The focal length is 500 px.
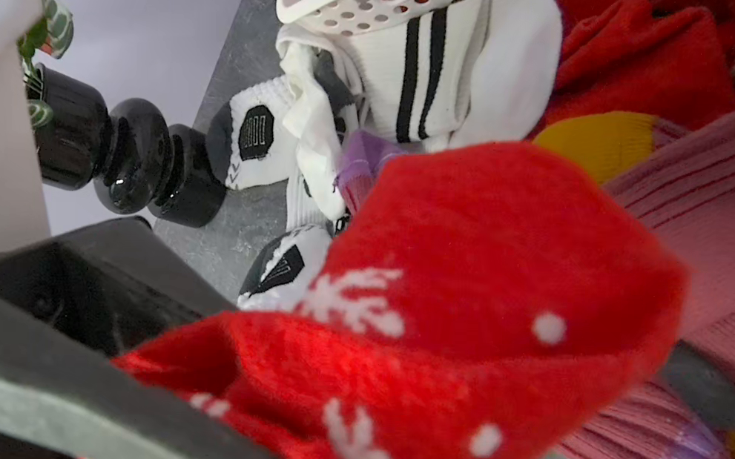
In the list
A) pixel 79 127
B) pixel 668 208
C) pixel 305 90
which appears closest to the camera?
pixel 668 208

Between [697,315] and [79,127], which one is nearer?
[697,315]

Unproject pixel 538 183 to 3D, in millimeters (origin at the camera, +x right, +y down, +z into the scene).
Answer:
(25, -6, 83)

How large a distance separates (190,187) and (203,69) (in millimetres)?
194

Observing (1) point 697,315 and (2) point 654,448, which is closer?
(2) point 654,448

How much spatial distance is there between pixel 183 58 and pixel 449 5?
1.233 feet

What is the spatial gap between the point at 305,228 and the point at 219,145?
0.537 feet

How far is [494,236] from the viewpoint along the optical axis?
0.078 meters

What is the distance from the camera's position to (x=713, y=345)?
0.223 meters

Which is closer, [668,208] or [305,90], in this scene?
[668,208]

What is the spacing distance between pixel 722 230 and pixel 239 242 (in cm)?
34.4

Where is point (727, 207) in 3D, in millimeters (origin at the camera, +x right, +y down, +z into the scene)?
(124, -4, 209)

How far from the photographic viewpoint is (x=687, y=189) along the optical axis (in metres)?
0.207

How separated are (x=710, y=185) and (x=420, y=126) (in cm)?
15.4

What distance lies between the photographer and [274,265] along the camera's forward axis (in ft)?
1.099

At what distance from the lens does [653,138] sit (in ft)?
0.732

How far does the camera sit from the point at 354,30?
35.2 cm

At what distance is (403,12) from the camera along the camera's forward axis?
1.088ft

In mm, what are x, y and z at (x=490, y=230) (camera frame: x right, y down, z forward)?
(17, 1, 78)

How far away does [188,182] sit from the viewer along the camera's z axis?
1.516 feet

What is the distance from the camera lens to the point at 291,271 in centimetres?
31.8

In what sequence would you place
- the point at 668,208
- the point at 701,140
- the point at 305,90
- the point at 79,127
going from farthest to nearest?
the point at 79,127 > the point at 305,90 > the point at 668,208 > the point at 701,140
